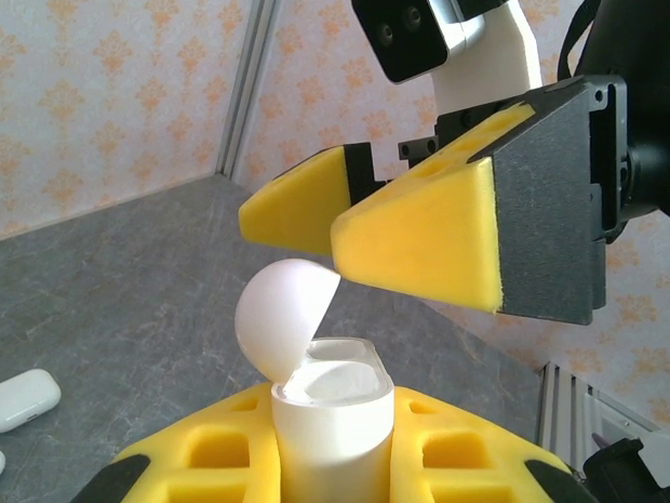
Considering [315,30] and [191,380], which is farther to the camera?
[315,30]

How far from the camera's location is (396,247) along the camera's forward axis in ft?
0.32

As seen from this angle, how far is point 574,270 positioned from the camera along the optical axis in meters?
0.10

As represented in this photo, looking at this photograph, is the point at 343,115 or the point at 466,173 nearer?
the point at 466,173

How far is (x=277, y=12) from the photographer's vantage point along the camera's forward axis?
0.73m

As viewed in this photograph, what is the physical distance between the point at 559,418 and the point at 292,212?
62.5cm

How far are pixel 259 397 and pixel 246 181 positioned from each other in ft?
2.82

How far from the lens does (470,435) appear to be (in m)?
0.07

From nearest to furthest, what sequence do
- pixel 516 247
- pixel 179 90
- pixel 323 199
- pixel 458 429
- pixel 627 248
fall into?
pixel 458 429
pixel 516 247
pixel 323 199
pixel 627 248
pixel 179 90

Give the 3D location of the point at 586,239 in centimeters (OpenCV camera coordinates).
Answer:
(6.1, -0.3, 10.3)

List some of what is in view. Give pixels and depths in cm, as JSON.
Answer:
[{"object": "open charging case", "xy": [333, 425], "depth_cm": 6.3}]

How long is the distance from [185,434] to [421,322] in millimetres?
662

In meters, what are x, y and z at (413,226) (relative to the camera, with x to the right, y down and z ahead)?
(0.017, -0.005, 0.094)

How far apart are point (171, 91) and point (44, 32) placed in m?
0.21

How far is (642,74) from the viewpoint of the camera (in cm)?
17.3

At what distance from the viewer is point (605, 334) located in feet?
2.24

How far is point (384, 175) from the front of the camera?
0.76 metres

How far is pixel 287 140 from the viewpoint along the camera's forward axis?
0.82 meters
